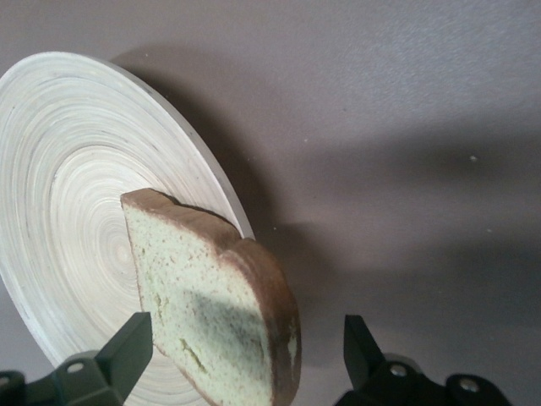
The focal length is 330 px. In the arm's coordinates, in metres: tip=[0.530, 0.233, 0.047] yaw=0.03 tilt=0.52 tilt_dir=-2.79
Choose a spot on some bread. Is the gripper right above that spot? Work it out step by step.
Bread: at (218, 299)
Where the gripper would land: (251, 323)
Gap right in the picture ≈ -0.012 m
Gap up in the picture ≈ 0.015 m
Picture right, in the arm's axes = (cos(yaw), sin(yaw)) = (cos(0.03), sin(0.03)) = (1.000, 0.030)
Picture up, in the arm's axes = (-sin(yaw), cos(yaw)) = (-0.030, 1.000)
Move = gap right * picture right + gap up * picture up = -0.012 * (1.000, 0.030) + 0.015 * (-0.030, 1.000) = (-0.012, 0.015) m
Goal = tip + move = (0.530, 0.233) + (-0.012, 0.015) = (0.518, 0.248) m
Distance to move = sqrt((-0.012)^2 + 0.015^2) = 0.019 m
Lined up (within 0.02 m)? 0.019 < 0.02, so yes
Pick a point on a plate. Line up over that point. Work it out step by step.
Plate: at (89, 134)
Where the gripper would land: (251, 323)
Gap right in the picture ≈ -0.153 m
Gap up in the picture ≈ 0.088 m
Picture right, in the arm's axes = (cos(yaw), sin(yaw)) = (cos(0.03), sin(0.03)) = (1.000, 0.030)
Picture up, in the arm's axes = (-sin(yaw), cos(yaw)) = (-0.030, 1.000)
Move = gap right * picture right + gap up * picture up = -0.153 * (1.000, 0.030) + 0.088 * (-0.030, 1.000) = (-0.156, 0.083) m
Goal = tip + move = (0.530, 0.233) + (-0.156, 0.083) = (0.374, 0.316) m
Distance to move = sqrt((-0.156)^2 + 0.083^2) = 0.177 m
Lined up to begin with (within 0.02 m)? 0.177 >= 0.02, so no
